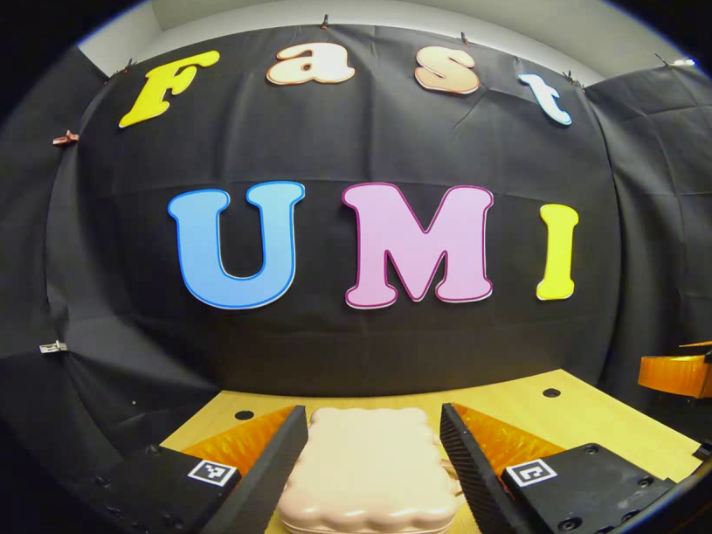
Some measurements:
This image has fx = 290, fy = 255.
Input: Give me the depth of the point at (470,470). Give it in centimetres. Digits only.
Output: 7
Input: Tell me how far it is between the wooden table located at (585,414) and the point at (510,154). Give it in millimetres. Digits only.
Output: 759
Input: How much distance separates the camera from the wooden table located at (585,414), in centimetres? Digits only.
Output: 40
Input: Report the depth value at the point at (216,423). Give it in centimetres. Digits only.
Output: 52
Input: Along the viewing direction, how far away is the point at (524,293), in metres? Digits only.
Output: 0.61
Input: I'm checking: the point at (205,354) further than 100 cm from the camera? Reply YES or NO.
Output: NO
